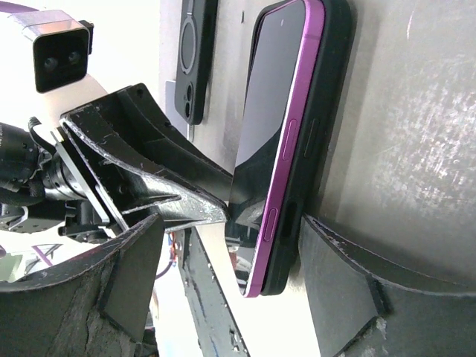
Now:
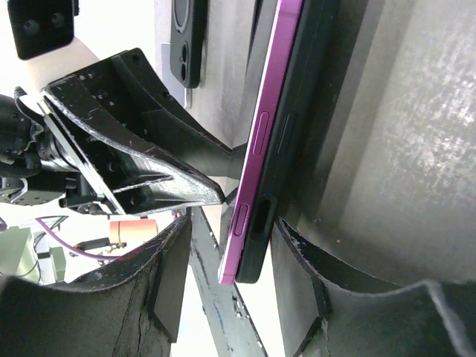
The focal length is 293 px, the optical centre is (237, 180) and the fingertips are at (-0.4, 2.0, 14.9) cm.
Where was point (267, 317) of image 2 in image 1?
[264, 351]
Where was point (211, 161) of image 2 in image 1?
[213, 186]
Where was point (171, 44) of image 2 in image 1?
[176, 84]
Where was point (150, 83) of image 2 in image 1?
[153, 115]
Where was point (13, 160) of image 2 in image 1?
[18, 188]
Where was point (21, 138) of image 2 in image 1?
[28, 168]
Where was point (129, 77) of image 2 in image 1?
[133, 109]
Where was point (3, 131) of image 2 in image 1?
[12, 160]
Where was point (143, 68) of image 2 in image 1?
[147, 100]
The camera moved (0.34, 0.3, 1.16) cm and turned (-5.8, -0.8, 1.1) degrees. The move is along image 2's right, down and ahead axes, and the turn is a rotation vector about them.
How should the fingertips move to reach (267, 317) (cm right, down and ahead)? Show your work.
Match in image 1: (264, 351)
Lens distortion: small
With the camera's turn undone = (264, 351) rotated by (5.8, 0.8, -1.1) degrees = (269, 313)
Shift in y = 313 − 317 = -4 px, too small to triangulate
Estimated depth ≈ 20.1 cm
Right of the camera = (x − centre x) × depth ÷ focal length = (267 − 237) × 20.1 ÷ 293 = 2.1 cm
Down from the camera = (y − centre y) × depth ÷ focal length = (317 − 180) × 20.1 ÷ 293 = 9.4 cm
Offset = (right, down, depth) − fingertips = (2.1, 9.4, 20.1) − (-0.4, 2.0, 14.9) = (2.5, 7.4, 5.2) cm
If I closed now, would that point be between the fingertips? no
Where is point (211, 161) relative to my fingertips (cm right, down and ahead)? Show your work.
Match in image 1: (213, 186)
Lens distortion: small
With the camera's turn undone = (213, 186) rotated by (5.8, 0.8, -1.1) degrees = (217, 157)
Shift in x = 217 − 211 = 6 px, too small to triangulate
Estimated depth ≈ 20.8 cm
Right of the camera = (x − centre x) × depth ÷ focal length = (211 − 237) × 20.8 ÷ 293 = -1.8 cm
Down from the camera = (y − centre y) × depth ÷ focal length = (161 − 180) × 20.8 ÷ 293 = -1.3 cm
Offset = (right, down, depth) − fingertips = (-1.8, -1.3, 20.8) − (-0.4, 2.0, 14.9) = (-1.4, -3.3, 5.9) cm
If I closed now, would that point be between the fingertips? no
